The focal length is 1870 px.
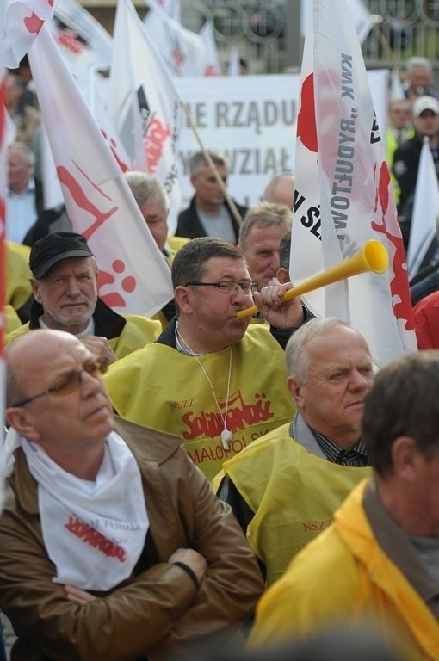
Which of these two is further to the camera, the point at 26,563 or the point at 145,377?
the point at 145,377

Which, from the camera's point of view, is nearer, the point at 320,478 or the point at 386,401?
the point at 386,401

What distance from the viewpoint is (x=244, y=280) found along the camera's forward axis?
7237mm

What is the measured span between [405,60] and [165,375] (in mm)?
23520

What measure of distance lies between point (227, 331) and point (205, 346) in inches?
4.8

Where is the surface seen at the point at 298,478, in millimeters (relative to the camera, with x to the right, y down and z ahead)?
(238, 448, 5635)

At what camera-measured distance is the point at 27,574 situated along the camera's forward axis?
193 inches

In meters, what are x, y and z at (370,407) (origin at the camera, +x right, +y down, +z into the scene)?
(0.32, 0.16, 3.95)

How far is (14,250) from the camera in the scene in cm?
979

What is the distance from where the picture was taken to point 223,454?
6.82 metres

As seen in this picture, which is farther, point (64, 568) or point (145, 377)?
point (145, 377)

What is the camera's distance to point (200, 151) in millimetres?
13621

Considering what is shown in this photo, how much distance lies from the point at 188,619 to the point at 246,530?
28.8 inches

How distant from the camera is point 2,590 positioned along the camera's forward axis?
4943 mm

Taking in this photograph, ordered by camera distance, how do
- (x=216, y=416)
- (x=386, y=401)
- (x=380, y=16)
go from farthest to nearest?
1. (x=380, y=16)
2. (x=216, y=416)
3. (x=386, y=401)

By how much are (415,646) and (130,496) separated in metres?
1.45

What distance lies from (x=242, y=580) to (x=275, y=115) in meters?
9.82

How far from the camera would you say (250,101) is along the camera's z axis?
581 inches

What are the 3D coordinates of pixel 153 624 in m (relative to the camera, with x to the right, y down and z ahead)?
(-0.17, 0.77, 4.88)

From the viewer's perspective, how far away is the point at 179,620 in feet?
16.6

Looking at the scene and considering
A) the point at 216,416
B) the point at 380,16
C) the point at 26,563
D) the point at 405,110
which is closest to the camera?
the point at 26,563

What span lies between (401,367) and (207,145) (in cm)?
1161

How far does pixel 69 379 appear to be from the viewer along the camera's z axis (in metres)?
4.98
